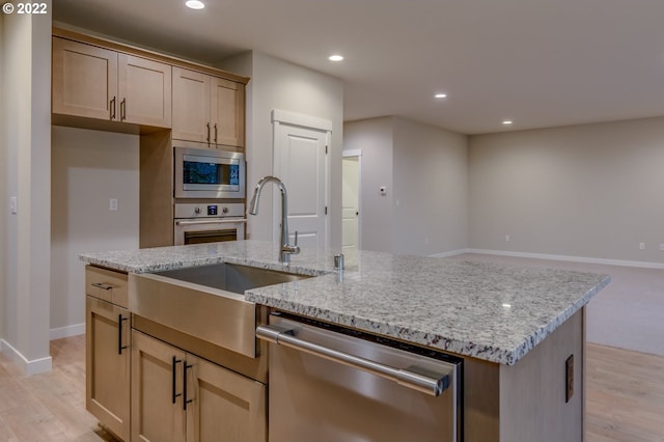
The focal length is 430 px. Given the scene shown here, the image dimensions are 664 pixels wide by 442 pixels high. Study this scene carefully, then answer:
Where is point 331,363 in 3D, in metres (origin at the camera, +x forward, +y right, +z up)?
(1.08, 0.00, -0.35)

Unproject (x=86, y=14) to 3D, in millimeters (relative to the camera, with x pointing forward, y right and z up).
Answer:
(3414, -1930, 1628)

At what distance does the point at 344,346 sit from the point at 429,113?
21.7 feet

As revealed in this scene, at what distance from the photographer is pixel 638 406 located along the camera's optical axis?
2.44m

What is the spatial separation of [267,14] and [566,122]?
6559mm

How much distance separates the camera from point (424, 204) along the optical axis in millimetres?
8047

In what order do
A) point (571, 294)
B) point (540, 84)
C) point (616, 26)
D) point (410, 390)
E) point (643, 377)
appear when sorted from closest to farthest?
1. point (410, 390)
2. point (571, 294)
3. point (643, 377)
4. point (616, 26)
5. point (540, 84)

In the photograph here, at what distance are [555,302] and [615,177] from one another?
803cm

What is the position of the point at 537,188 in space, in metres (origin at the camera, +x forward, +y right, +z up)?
(8.55, 4.06, 0.64)

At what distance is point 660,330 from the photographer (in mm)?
3820

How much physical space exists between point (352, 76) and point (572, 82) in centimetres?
266

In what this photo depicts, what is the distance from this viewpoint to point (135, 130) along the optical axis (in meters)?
3.74

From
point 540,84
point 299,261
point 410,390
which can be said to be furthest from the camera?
point 540,84

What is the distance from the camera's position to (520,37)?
3818mm

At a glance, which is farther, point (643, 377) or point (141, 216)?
point (141, 216)

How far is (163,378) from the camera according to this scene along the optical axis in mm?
1621

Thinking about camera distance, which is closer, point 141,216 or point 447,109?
point 141,216

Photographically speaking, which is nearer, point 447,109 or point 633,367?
point 633,367

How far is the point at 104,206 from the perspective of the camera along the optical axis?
3879 millimetres

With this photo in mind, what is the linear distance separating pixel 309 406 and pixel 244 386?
286 millimetres

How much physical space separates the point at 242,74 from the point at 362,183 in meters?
3.69

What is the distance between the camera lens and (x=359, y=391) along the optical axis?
3.35ft

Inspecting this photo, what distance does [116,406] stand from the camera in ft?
6.22
